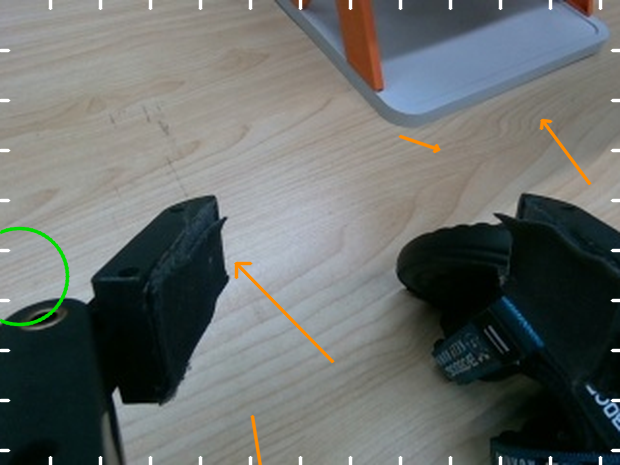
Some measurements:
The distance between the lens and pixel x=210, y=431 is 0.18 metres.
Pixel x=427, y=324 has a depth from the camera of 0.21 metres.
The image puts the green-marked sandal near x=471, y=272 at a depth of 0.16 metres.
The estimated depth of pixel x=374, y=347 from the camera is 0.21 metres.
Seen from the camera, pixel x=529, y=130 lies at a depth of 0.30 metres.
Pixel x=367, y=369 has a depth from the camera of 0.20 metres.
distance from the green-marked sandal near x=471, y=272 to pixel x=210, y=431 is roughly 0.13 metres
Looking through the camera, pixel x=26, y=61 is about 0.30 metres away.
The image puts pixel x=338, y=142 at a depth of 0.28 metres.
